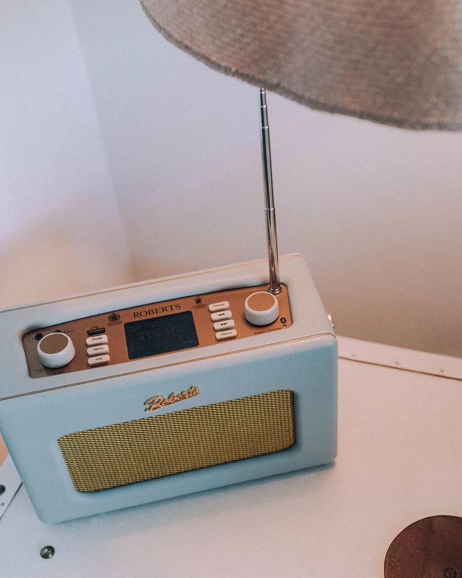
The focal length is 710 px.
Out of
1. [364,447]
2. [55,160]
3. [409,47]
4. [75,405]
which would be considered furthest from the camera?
[55,160]

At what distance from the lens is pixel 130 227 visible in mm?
1139

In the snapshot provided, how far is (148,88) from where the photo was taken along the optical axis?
0.98 metres

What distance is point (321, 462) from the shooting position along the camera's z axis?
2.54 feet

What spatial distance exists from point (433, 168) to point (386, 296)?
0.23 meters

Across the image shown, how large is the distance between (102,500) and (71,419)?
13 centimetres

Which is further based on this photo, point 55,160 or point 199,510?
point 55,160

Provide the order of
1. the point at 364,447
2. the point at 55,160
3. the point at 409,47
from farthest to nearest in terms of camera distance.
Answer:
the point at 55,160
the point at 364,447
the point at 409,47

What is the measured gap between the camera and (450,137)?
0.87 metres

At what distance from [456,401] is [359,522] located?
0.67 ft

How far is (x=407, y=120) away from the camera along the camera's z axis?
0.39m

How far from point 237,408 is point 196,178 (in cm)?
44

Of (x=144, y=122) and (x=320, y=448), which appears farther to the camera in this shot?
(x=144, y=122)

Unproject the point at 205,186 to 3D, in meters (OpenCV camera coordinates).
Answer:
(-0.04, -0.15, 1.04)

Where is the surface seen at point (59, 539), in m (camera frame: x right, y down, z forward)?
(-0.18, 0.27, 0.75)

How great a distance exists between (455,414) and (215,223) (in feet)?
1.51

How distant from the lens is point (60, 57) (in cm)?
94

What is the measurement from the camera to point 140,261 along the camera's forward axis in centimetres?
118

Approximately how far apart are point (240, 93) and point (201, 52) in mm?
484

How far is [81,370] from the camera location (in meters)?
0.67

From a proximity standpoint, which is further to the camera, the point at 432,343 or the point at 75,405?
the point at 432,343

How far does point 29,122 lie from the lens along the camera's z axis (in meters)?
0.90

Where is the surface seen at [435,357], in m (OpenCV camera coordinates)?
(0.26, 0.09, 0.89)
